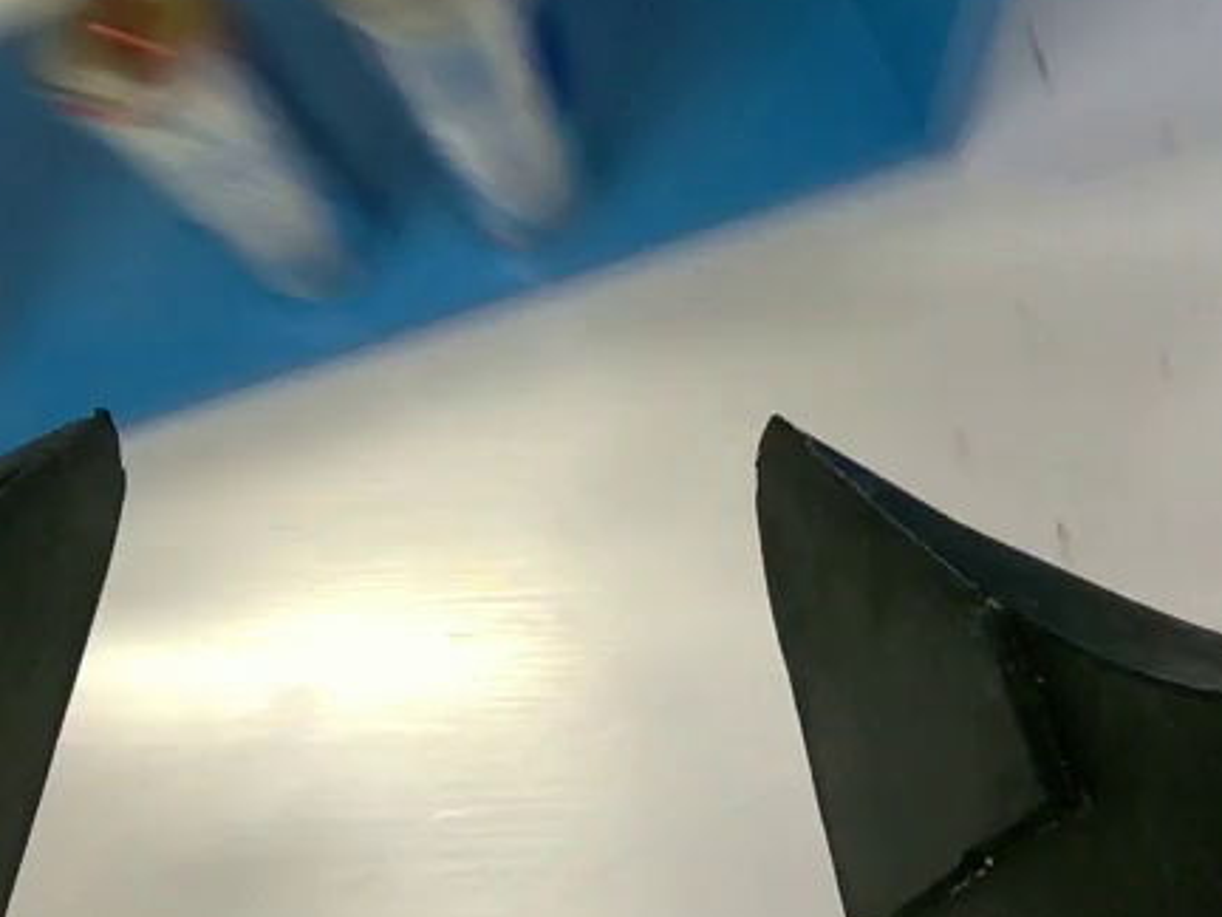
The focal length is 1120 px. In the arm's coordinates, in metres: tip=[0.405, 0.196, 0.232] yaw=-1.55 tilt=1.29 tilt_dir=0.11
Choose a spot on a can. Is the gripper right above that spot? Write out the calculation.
Can: pixel (145, 63)
Spot straight below the gripper: (652, 639)
Gap right in the picture ~ -0.096 m
Gap up in the picture ~ 0.121 m
Picture right, in the arm's axes = (cos(yaw), sin(yaw)) = (cos(-1.55), sin(-1.55)) = (0.021, -1.000)
Picture up, in the arm's axes = (-sin(yaw), cos(yaw)) = (1.000, 0.021)
Move = gap right * picture right + gap up * picture up = -0.096 * (0.021, -1.000) + 0.121 * (1.000, 0.021) = (0.119, 0.099) m
New position = tip + move = (0.405, 0.196) + (0.119, 0.099) = (0.524, 0.295) m
Length of the move = sqrt(0.119**2 + 0.099**2) = 0.155 m
Lined up (within 0.02 m)? 0.155 >= 0.02, so no
